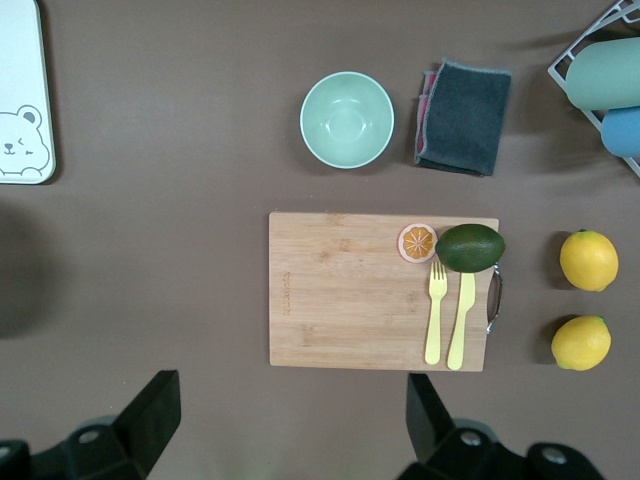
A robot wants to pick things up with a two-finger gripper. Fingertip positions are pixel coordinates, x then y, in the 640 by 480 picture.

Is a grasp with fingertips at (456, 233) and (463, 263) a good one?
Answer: No

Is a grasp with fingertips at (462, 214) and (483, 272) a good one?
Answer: Yes

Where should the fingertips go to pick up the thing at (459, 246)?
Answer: [[457, 217], [477, 274]]

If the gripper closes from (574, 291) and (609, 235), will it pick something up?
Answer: Yes

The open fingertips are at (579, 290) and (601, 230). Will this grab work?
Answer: Yes

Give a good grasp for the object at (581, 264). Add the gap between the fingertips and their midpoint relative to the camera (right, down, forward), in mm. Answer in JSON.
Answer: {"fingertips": [[578, 290], [586, 228]], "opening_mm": 90, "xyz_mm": [368, 26, 542]}

